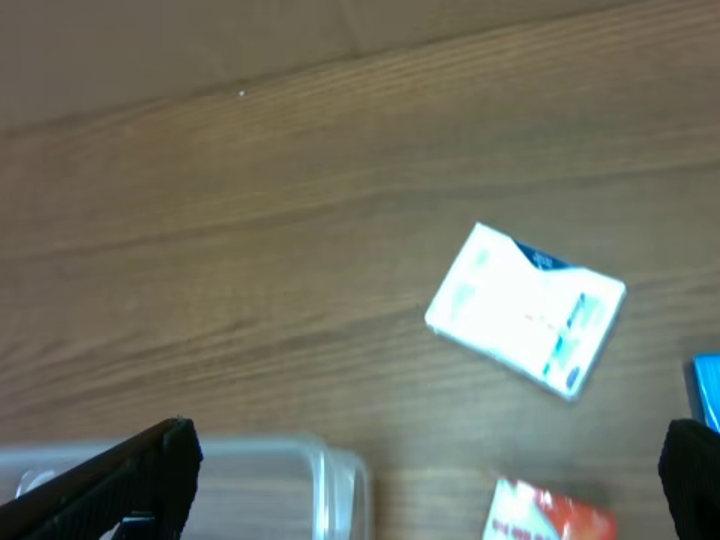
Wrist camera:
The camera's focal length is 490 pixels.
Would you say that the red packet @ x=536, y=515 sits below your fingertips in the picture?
Yes.
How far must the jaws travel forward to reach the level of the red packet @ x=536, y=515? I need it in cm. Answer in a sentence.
The along-axis distance from the fingertips to the red packet @ x=536, y=515 works out to 12.7 cm.
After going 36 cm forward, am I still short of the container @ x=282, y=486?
No
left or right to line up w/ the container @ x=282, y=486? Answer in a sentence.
Relative to the gripper, the container @ x=282, y=486 is on the left.
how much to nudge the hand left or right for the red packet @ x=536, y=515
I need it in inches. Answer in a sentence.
The lateral move that lines the hand up with the red packet @ x=536, y=515 is 2.6 in to the right.
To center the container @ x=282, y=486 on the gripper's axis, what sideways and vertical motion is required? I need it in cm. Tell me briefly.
Go 10.3 cm to the left and 21.8 cm down.
